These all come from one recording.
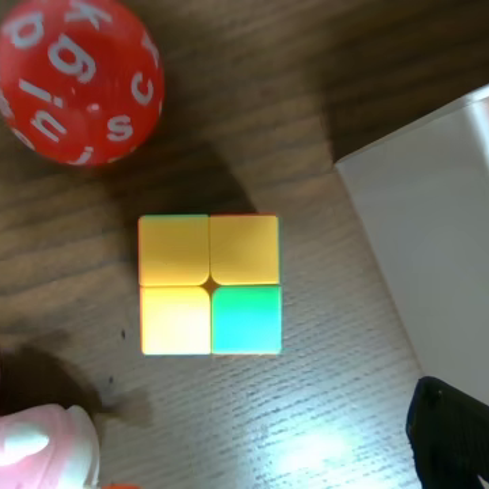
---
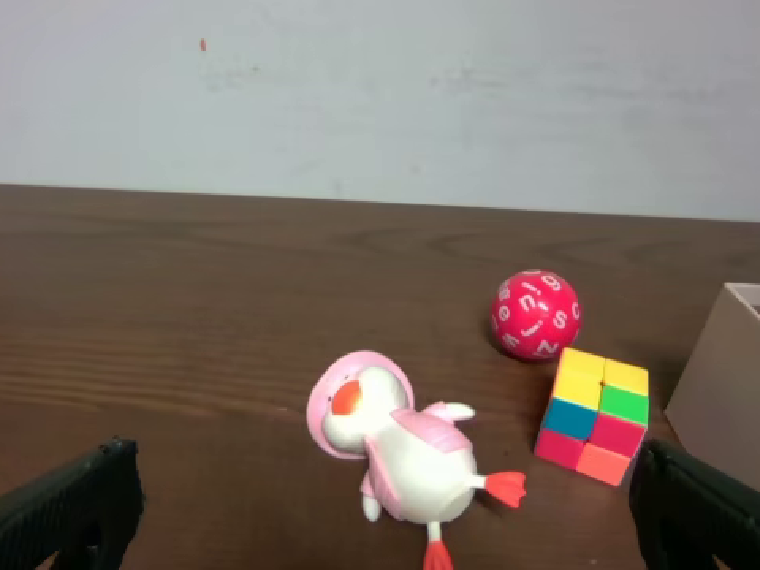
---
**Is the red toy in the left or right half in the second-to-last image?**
Left.

